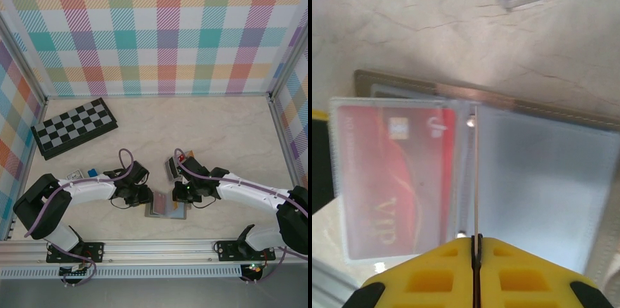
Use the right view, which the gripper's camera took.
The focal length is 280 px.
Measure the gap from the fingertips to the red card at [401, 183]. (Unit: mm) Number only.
63

